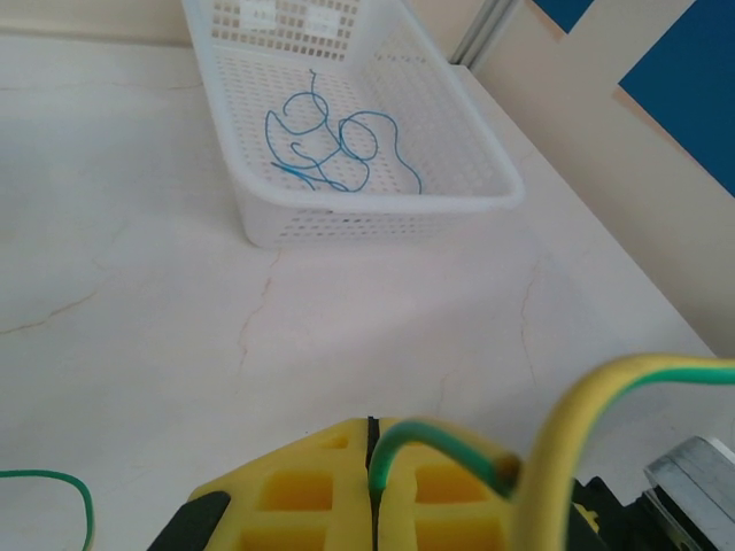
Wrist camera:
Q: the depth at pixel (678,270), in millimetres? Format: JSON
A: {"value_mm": 629}
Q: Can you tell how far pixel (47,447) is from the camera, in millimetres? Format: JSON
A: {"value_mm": 245}
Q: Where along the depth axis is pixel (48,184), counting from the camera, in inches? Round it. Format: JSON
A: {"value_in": 13}
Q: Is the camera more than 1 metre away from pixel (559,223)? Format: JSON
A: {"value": false}
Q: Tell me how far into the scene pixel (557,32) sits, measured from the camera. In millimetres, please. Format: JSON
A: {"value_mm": 679}
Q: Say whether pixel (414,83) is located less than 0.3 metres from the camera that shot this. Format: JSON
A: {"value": false}
